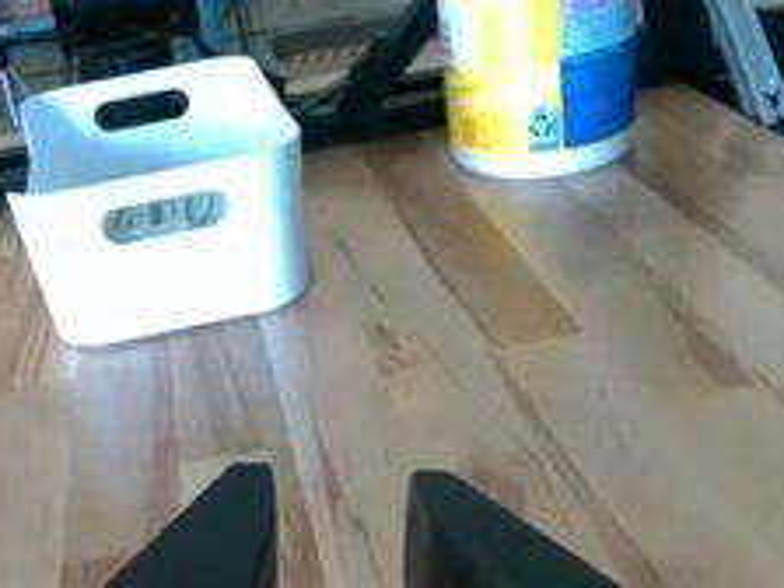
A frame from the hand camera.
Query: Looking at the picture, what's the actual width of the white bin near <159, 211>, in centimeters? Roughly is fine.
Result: 13 centimeters
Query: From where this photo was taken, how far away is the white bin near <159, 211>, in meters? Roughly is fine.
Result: 0.51 meters
